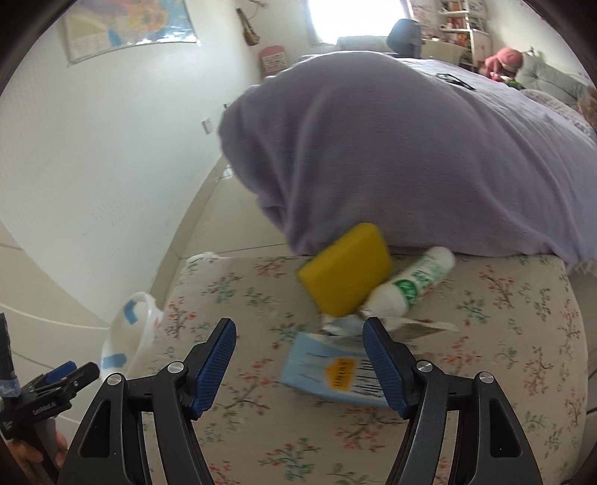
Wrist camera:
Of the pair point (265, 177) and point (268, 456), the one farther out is point (265, 177).
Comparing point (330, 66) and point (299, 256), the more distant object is point (299, 256).
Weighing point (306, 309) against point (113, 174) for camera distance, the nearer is point (306, 309).
